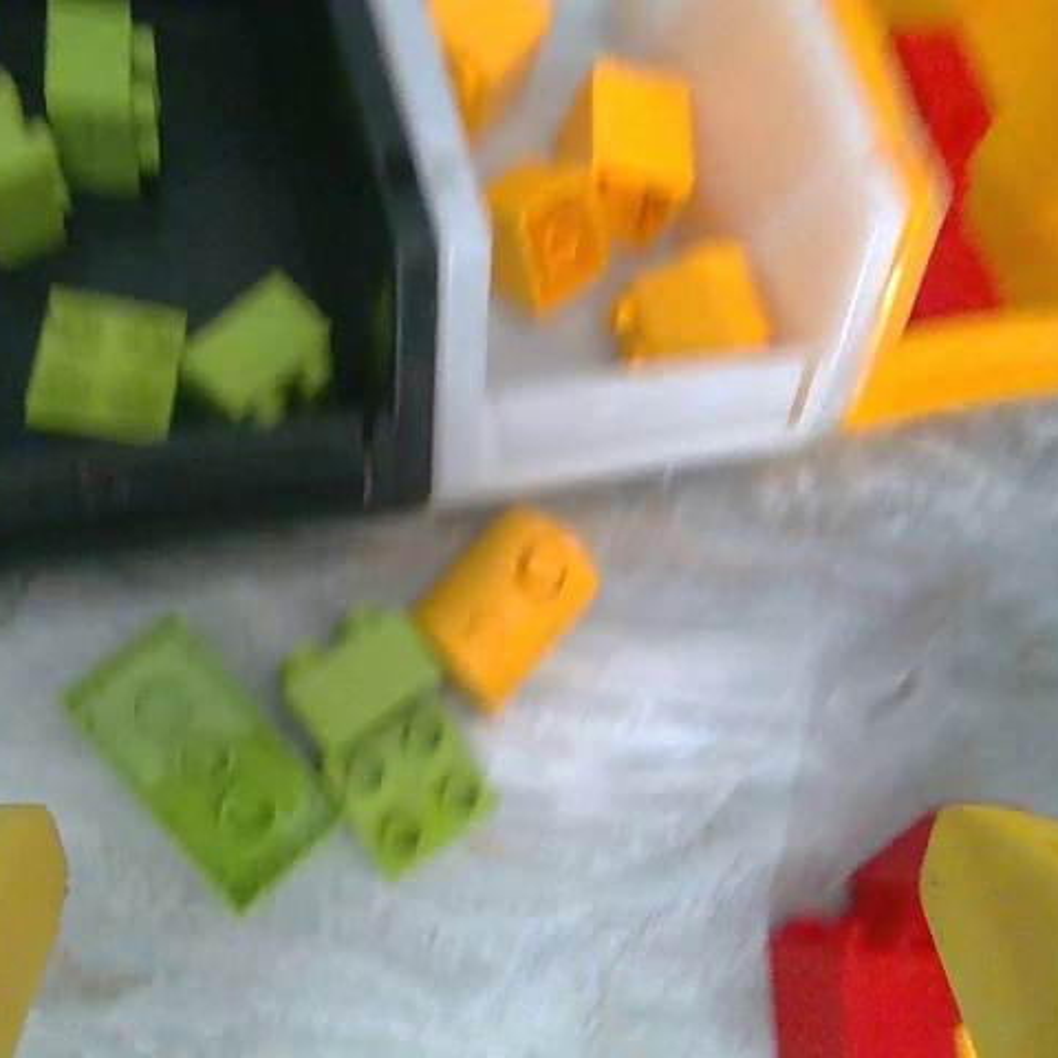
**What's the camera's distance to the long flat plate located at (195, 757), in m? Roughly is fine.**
around 0.20 meters

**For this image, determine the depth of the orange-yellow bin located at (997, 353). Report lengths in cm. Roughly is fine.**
around 26 centimeters

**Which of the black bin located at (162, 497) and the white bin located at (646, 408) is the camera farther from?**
the white bin

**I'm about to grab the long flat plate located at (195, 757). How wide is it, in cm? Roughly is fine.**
around 3 centimeters

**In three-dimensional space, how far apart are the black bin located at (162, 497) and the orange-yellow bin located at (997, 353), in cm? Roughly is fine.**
around 24 centimeters

